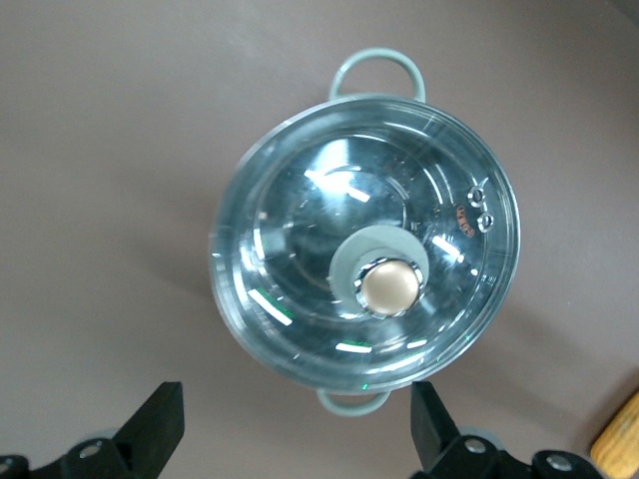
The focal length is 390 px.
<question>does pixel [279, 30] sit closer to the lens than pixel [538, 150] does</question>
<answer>yes</answer>
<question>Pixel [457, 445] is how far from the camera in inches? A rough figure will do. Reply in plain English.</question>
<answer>The photo places pixel [457, 445] at a depth of 4 inches.</answer>
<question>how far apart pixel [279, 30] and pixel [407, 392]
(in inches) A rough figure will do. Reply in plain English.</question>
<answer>Measured point to point, pixel [279, 30] and pixel [407, 392] are 18 inches apart.</answer>
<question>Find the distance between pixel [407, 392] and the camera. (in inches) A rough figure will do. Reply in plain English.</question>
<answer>Pixel [407, 392] appears at a camera distance of 20 inches.</answer>
